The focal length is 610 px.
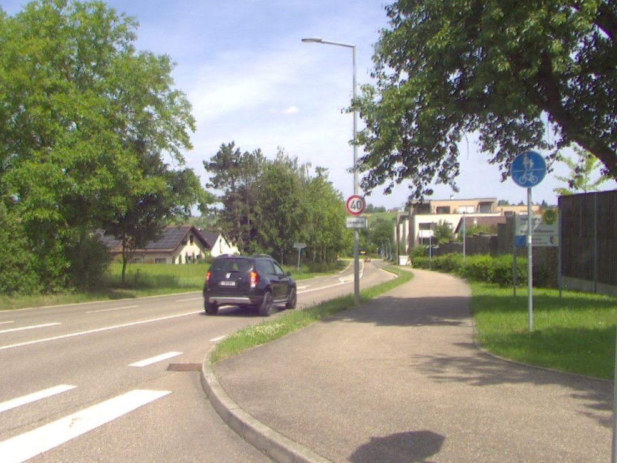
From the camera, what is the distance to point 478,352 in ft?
28.2

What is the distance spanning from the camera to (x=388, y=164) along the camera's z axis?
14356mm

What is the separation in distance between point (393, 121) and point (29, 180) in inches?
569

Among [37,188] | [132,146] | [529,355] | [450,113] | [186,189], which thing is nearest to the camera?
[529,355]

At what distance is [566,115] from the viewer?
45.6 ft

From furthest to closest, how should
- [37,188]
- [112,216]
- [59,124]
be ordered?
1. [112,216]
2. [59,124]
3. [37,188]

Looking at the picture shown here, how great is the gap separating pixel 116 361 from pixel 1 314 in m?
9.08

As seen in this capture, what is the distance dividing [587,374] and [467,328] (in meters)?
5.29

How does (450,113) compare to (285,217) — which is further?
(285,217)

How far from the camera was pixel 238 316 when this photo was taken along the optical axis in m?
16.8

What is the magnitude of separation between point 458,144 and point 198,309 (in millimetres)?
9225

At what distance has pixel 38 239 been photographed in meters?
21.4

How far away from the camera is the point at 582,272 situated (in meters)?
23.6

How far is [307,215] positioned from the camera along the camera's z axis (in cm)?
7131

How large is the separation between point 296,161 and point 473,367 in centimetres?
6616

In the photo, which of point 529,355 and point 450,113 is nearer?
point 529,355

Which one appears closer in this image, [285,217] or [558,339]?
[558,339]

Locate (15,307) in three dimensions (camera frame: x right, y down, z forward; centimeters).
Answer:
(-928, 230, 1858)

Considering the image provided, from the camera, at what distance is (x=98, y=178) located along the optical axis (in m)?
22.0

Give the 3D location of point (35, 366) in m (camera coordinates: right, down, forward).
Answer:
(-3.85, 1.83, 8.28)

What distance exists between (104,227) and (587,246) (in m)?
19.1

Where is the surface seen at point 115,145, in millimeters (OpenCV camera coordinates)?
(-6940, -2977, 21484)

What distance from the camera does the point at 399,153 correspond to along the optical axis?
13.7 metres
